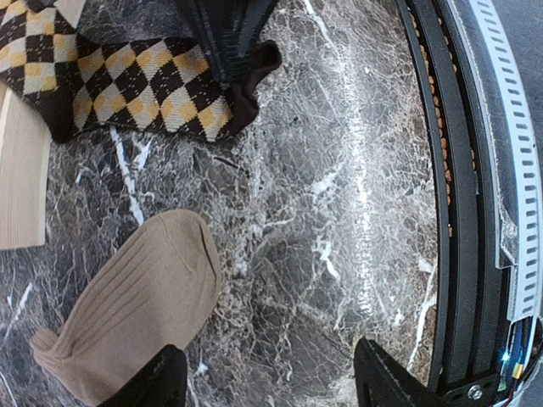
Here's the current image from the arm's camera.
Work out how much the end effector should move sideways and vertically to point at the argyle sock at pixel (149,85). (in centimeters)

Jog 8.2 centimetres left and 9.0 centimetres up.

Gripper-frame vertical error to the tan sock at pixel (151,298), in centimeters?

For the arm to point straight at the tan sock at pixel (151,298), its up/down shift in gripper coordinates is 2.6 centimetres down.

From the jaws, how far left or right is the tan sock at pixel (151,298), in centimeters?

For the tan sock at pixel (151,298): 6.8 centimetres left.

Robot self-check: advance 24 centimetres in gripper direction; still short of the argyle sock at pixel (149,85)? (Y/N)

N.

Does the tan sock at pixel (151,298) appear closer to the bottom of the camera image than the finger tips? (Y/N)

N.

